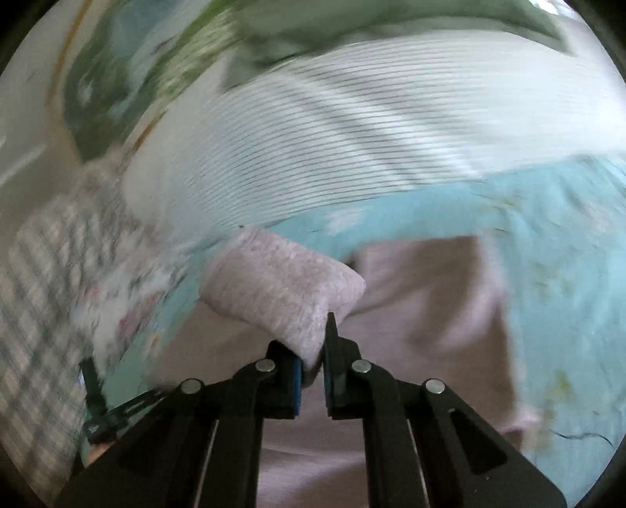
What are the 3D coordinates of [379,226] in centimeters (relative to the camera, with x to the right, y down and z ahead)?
(10.7, -4.8, 35.6)

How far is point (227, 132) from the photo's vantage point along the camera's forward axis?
1.239ft

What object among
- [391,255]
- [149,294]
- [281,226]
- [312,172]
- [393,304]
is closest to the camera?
[393,304]

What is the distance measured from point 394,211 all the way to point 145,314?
62.8cm

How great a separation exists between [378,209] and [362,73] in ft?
0.749

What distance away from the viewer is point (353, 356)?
0.284ft

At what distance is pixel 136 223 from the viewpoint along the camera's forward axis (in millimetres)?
630

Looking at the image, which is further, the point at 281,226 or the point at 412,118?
the point at 281,226

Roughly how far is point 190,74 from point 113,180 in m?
0.479

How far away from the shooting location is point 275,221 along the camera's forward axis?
484mm

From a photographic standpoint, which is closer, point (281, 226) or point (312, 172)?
point (312, 172)

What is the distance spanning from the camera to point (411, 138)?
325 millimetres

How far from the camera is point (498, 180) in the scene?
0.931 ft

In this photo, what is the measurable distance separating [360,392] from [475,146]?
411mm

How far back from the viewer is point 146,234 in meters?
0.651

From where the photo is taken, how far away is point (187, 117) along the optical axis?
384 millimetres

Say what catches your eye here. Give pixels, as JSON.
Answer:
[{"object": "checked cloth", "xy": [35, 305]}]

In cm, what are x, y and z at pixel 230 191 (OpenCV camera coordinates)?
(-16.1, -13.7, 46.0)
